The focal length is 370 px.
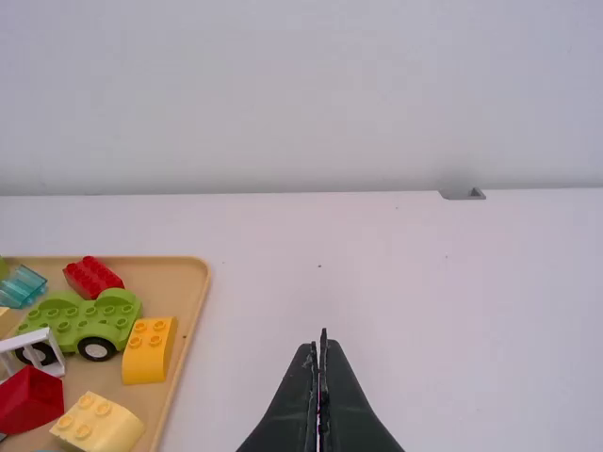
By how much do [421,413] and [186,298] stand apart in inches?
9.41

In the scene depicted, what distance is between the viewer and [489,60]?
1.636 ft

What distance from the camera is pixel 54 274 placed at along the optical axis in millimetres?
398

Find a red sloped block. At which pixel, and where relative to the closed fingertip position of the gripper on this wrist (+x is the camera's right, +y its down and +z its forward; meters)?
(29, 401), offset (-0.188, 0.081, 0.150)

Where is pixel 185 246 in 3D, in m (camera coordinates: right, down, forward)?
(-0.151, 0.020, 0.446)

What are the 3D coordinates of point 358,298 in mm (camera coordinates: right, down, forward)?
(50, 70, 375)

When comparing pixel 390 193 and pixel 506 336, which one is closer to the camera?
pixel 506 336

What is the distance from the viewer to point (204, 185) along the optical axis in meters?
0.583

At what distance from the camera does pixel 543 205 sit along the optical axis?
53.4cm

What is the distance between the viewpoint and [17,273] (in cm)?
36.6

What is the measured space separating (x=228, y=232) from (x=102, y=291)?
165 mm

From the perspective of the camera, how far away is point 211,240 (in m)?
0.456

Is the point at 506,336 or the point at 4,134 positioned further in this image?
the point at 4,134

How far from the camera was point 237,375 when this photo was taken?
300 millimetres

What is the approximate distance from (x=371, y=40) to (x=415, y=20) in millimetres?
59

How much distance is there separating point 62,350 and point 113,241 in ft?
0.594

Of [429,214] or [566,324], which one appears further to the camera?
[429,214]

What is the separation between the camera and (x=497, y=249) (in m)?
0.446
